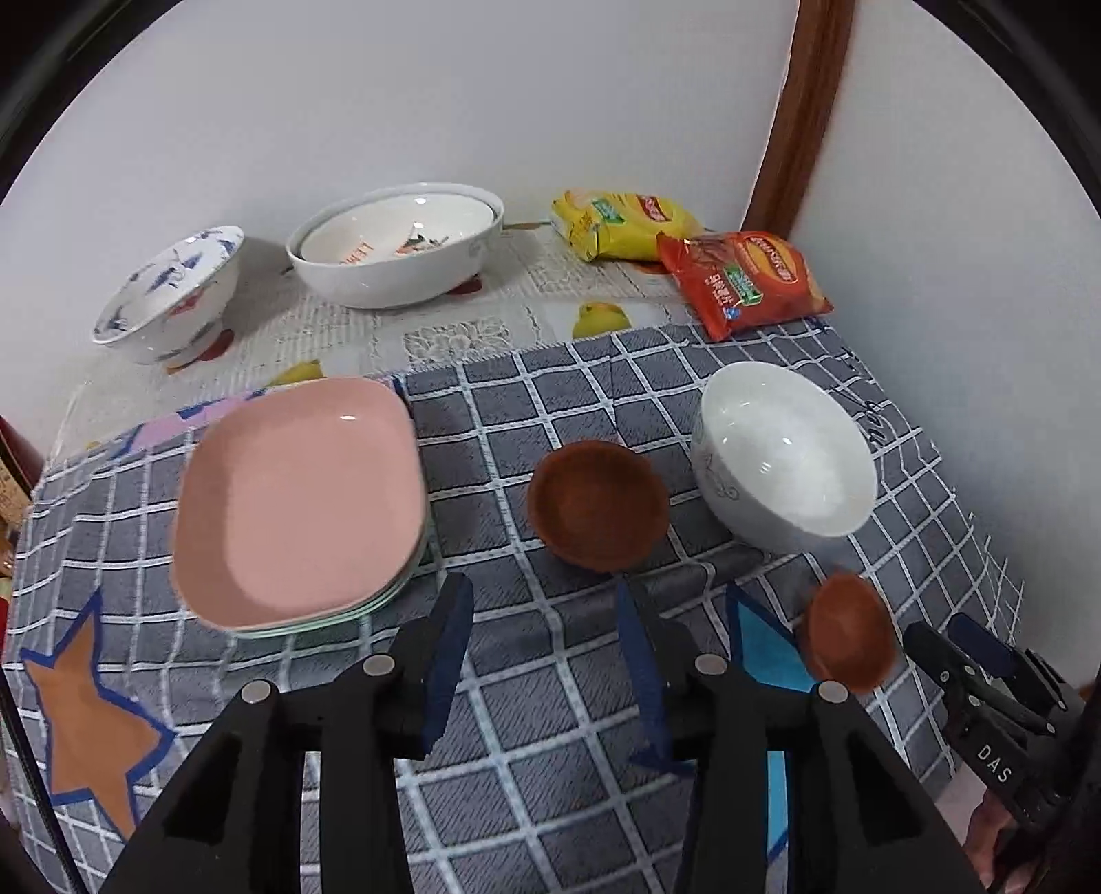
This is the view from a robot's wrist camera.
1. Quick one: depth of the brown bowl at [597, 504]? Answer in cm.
It's 22 cm away.
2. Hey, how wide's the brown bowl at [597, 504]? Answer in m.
Something like 0.07 m.
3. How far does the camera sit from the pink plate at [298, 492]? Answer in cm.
Close to 21 cm.
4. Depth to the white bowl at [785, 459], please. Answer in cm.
I'd estimate 24 cm.
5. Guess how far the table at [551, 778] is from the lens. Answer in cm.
It's about 15 cm away.
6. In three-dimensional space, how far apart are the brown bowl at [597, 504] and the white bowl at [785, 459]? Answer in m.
They're about 0.13 m apart.
